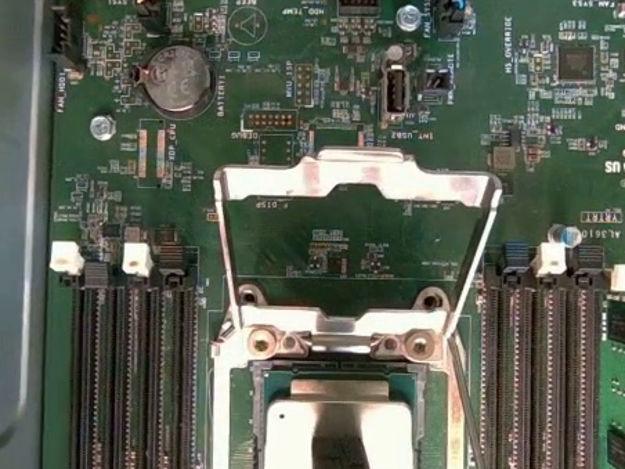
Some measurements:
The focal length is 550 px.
1. What distance separates the silver-grey cpu @ (293, 437) from the cpu cover @ (351, 176) (mm)? Digits only.
83
2. How far is the silver-grey cpu @ (293, 437) from where the picture was taken (mm)? Digits only.
158
3. Which is nearer to us in this shot, the spot at pixel (158, 231) or the cpu cover @ (351, 176)?
cpu cover @ (351, 176)
4. Where along the depth axis is the spot at pixel (94, 6), counting from the camera (mm)? Digits only.
170
5. At what distance from the camera does the spot at pixel (86, 296) appear (mm)? Digits only.
164
6. Determine the distance from the spot at pixel (94, 6) to the spot at pixel (158, 231). (in mm) Digits only.
74
7. Need depth of the spot at pixel (582, 187) from the camera. (in mm) Digits only.
167
